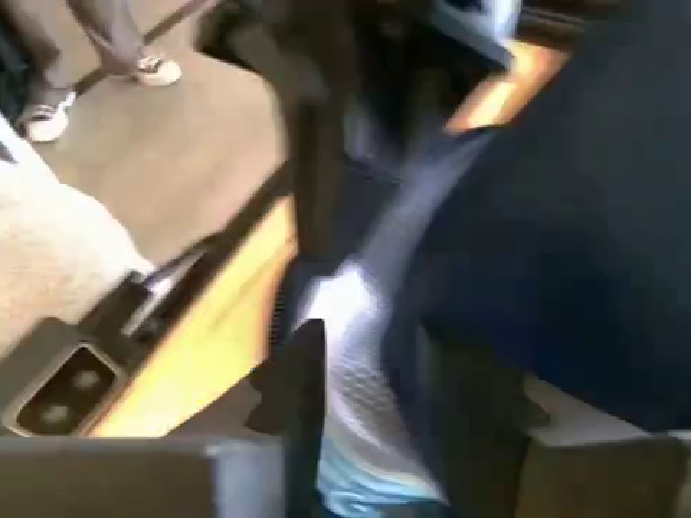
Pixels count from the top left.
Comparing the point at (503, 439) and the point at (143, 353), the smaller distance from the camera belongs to the point at (503, 439).
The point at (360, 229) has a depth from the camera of 141 millimeters.
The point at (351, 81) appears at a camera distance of 124 millimeters.
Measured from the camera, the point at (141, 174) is 1377 millimeters away.
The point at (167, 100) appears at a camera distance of 1571 millimeters.
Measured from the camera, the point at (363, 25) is 123 millimeters away.
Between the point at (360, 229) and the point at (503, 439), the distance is 85 millimeters.
